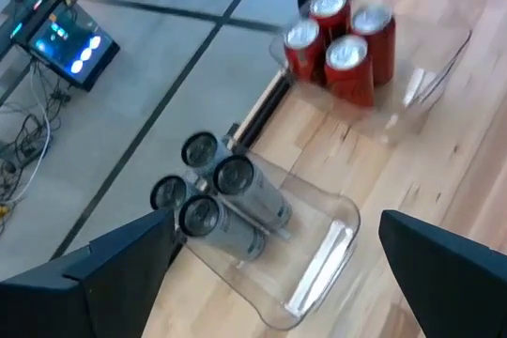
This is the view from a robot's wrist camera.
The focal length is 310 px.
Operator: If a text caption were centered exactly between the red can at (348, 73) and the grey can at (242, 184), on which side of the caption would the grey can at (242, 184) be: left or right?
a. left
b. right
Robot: a
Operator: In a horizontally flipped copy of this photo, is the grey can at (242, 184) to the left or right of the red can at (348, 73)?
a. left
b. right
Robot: b
